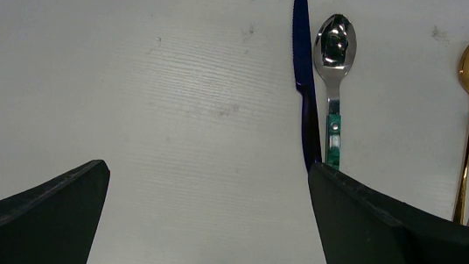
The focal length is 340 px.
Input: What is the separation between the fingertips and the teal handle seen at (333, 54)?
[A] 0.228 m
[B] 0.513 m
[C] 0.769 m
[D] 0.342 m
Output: [A]
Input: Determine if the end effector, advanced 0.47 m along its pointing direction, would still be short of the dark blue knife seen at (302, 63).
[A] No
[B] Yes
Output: [A]
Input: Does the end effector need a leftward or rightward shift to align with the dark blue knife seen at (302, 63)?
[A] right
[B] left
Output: [A]
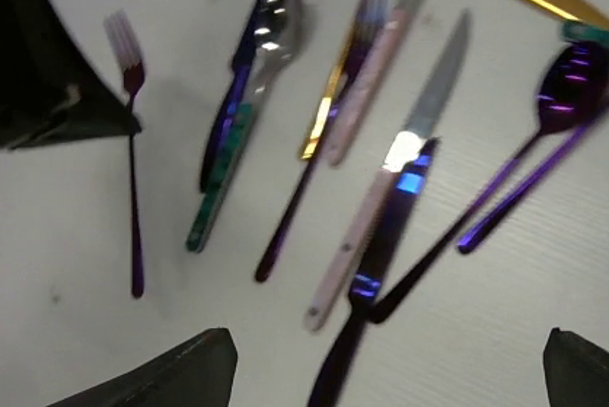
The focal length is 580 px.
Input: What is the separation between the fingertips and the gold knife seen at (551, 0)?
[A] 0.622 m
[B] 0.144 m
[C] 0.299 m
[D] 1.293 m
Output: [C]
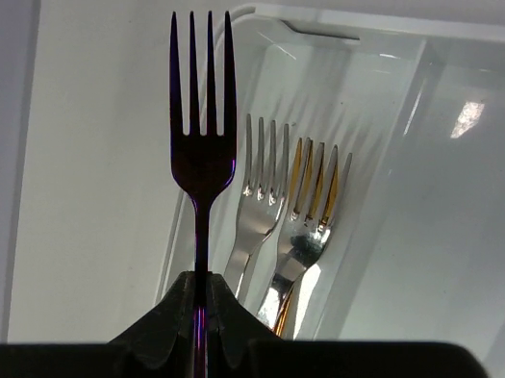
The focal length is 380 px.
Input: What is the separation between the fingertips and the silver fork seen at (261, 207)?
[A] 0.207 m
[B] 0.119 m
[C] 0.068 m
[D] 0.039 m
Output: [C]
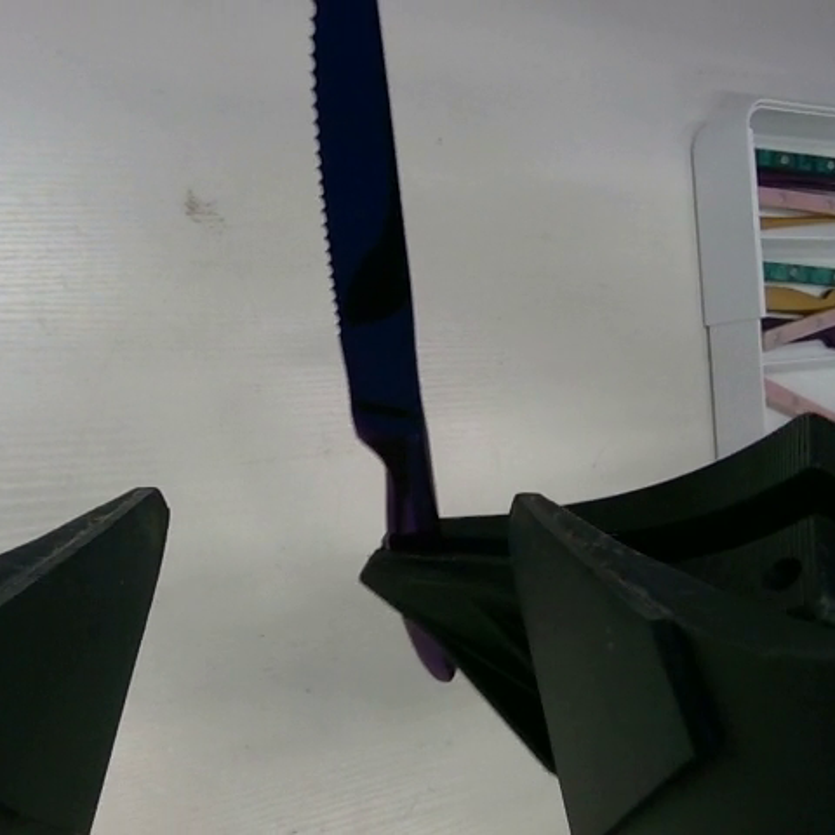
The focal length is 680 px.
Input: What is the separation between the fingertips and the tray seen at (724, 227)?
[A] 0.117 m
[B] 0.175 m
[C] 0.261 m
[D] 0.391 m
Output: [D]
